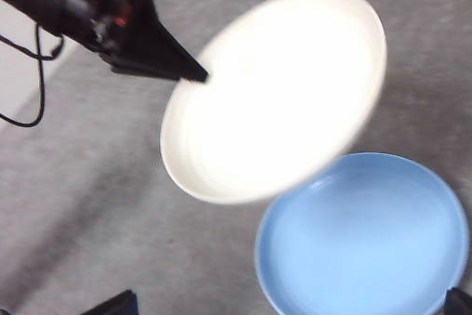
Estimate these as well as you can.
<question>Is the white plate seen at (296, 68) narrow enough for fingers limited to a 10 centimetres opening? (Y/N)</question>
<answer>N</answer>
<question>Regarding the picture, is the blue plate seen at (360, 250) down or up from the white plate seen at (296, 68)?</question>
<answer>down</answer>
